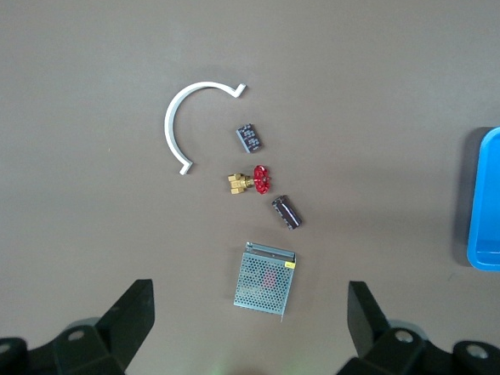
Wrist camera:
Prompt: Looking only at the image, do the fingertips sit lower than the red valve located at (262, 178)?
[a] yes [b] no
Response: a

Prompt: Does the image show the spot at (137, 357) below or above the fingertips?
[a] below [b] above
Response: a

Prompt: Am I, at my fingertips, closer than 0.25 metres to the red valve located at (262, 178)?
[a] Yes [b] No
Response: b

